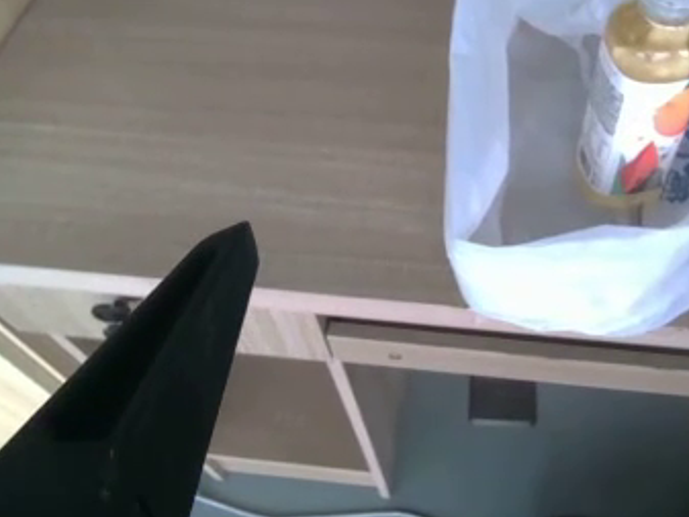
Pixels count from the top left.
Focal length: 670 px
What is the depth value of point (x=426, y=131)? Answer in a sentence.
It's about 20.5 in away.
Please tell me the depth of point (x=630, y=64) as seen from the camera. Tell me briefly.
Roughly 14.5 in from the viewpoint.
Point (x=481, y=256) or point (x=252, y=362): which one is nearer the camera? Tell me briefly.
Point (x=481, y=256).
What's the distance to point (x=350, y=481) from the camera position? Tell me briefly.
Estimated at 40.5 in.
